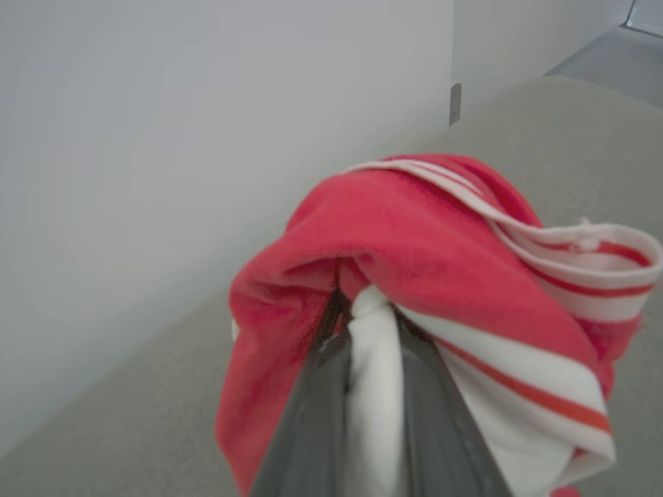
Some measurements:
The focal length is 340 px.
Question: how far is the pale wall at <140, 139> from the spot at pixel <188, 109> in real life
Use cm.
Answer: Approximately 6.1 cm

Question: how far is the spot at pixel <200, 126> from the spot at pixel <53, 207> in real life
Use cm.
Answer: Approximately 17.4 cm

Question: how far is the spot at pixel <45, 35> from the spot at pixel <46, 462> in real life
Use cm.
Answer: Approximately 39.2 cm

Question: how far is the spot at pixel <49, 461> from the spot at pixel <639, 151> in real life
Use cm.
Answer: Approximately 71.4 cm

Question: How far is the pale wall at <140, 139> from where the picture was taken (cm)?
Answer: Approximately 39.0 cm

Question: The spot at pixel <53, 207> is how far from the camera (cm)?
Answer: Approximately 37.8 cm

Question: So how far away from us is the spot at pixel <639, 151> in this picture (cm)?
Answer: Approximately 35.2 cm

